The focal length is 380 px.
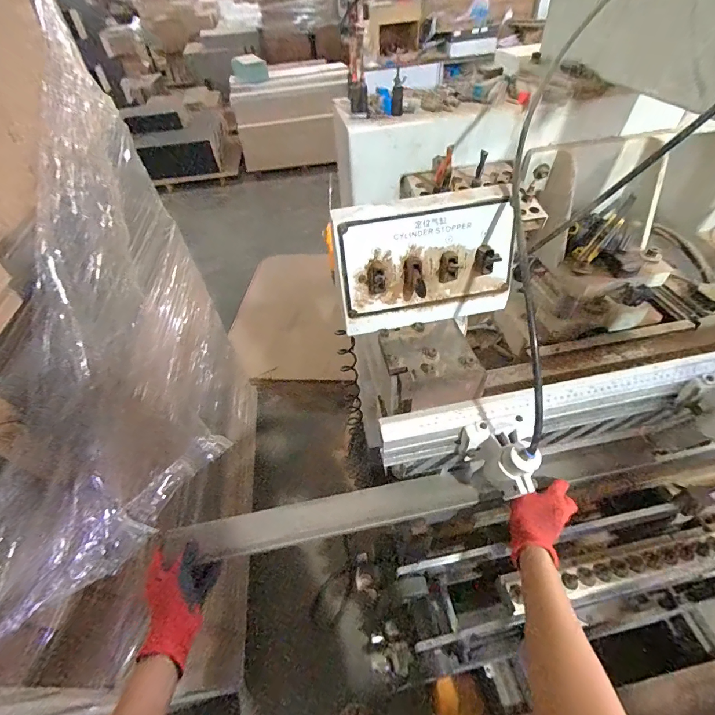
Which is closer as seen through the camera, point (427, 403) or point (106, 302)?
point (427, 403)

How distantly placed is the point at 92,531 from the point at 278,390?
4.481ft

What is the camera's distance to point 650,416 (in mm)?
604

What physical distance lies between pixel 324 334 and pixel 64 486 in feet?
5.008

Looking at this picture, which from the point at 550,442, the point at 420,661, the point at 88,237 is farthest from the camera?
the point at 420,661

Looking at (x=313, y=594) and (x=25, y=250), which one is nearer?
(x=25, y=250)

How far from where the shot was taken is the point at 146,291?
90.4 cm

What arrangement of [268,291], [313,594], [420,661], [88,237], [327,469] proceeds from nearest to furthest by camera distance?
[88,237], [420,661], [313,594], [327,469], [268,291]

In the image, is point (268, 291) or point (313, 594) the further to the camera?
point (268, 291)

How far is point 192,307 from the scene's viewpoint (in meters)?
1.193

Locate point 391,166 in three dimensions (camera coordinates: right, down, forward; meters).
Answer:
(0.064, -0.353, 0.705)

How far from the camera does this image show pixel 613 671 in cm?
111.3

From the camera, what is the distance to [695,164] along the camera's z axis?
89.2cm

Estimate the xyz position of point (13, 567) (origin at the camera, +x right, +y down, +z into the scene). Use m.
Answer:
(-0.446, 0.272, 0.494)

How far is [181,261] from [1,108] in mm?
613

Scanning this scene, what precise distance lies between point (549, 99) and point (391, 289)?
48.9cm

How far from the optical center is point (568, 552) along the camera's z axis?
2.340 ft

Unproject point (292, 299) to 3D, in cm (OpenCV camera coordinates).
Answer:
(-35.2, -31.4, 208.2)

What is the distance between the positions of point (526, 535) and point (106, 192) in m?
0.939

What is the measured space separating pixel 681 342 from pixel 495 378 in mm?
395

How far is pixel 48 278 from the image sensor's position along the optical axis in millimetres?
556

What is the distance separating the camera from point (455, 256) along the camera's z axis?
46.8 centimetres

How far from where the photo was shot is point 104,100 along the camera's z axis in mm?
789
